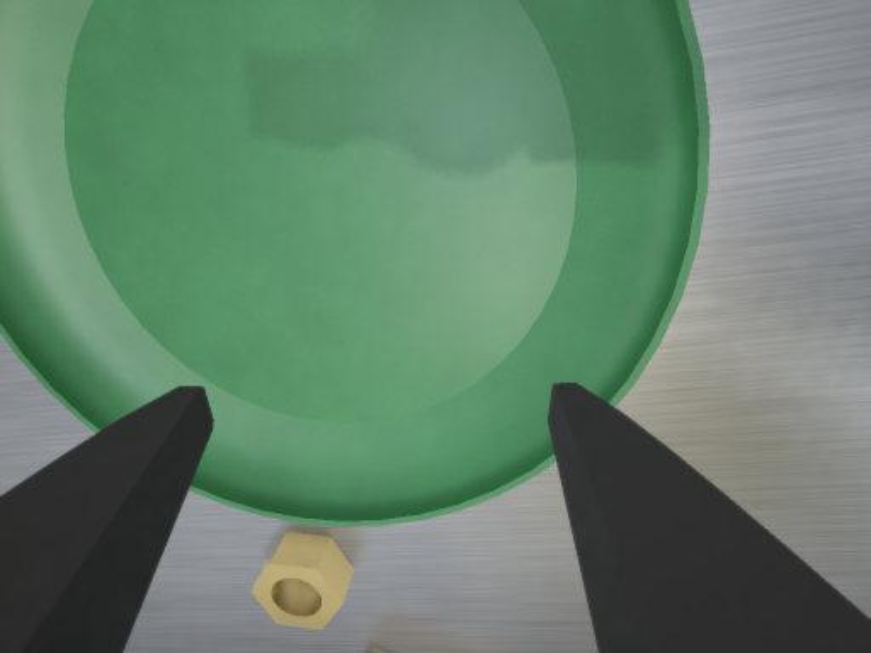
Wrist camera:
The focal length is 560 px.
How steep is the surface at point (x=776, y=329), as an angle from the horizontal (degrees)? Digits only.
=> 0
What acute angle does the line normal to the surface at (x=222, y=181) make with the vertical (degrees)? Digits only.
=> 0
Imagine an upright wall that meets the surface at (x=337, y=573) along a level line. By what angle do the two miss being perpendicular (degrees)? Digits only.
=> 90
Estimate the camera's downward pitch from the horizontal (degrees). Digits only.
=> 66
